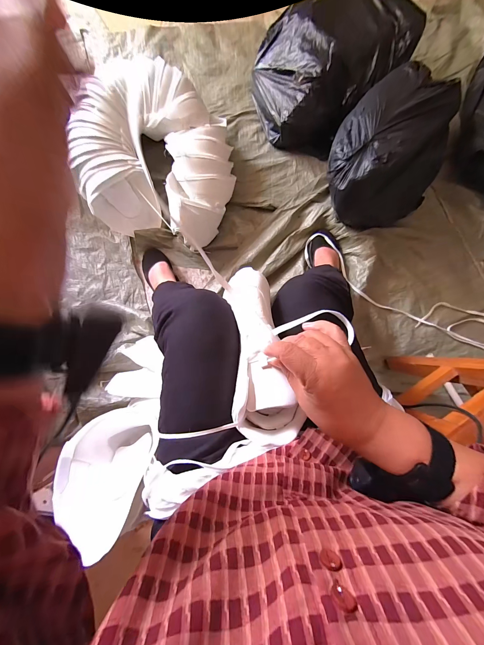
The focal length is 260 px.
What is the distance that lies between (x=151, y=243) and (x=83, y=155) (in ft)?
0.921

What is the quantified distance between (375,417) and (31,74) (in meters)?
0.341

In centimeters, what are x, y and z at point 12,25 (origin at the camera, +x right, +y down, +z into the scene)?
(-11.7, -15.1, 13.2)

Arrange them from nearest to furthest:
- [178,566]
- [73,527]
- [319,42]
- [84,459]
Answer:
[178,566] < [73,527] < [84,459] < [319,42]

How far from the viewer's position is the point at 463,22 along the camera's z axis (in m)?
0.949

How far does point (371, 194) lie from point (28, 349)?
0.761m

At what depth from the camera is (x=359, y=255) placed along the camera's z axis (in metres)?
0.814

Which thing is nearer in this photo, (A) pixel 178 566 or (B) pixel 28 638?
(B) pixel 28 638

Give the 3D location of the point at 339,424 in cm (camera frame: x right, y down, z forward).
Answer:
(9.3, 9.8, 24.6)

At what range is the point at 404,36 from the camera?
725 mm

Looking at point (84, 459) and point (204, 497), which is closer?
point (204, 497)

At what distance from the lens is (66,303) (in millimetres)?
797

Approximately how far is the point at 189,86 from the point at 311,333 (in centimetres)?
87.9

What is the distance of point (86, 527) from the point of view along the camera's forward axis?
0.340 meters

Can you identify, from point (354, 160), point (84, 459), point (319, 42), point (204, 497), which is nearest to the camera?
point (204, 497)

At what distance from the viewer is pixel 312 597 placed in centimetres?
14.4

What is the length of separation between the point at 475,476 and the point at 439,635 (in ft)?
0.497

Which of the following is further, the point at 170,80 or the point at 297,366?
the point at 170,80

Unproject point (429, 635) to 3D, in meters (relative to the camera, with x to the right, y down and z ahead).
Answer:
(0.094, 0.158, 0.128)

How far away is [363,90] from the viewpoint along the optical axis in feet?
2.453

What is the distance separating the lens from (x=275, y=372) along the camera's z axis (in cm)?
32.3

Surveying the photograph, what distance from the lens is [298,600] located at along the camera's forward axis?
0.141 meters

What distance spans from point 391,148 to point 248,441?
2.376 feet
